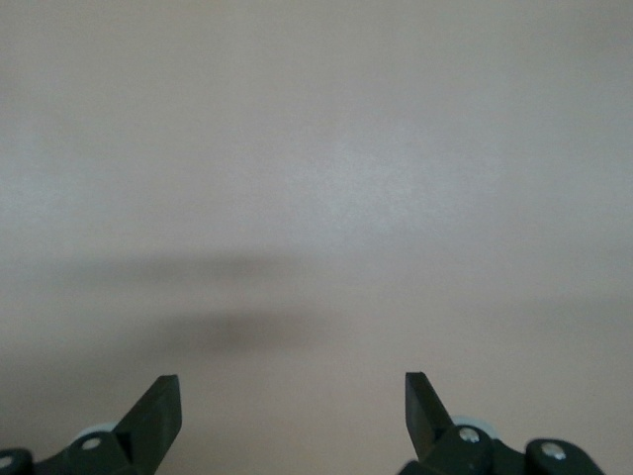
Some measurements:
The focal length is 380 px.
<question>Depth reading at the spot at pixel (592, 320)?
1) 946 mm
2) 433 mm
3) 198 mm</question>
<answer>2</answer>
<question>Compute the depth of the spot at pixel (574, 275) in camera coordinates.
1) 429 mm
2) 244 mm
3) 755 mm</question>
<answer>1</answer>
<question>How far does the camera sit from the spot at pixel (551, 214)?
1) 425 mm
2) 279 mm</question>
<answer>1</answer>
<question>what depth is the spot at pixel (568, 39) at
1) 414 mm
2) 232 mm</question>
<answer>1</answer>
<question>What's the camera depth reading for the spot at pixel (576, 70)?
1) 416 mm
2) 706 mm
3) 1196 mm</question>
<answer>1</answer>
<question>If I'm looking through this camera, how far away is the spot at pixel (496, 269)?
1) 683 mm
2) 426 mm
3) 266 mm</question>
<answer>2</answer>
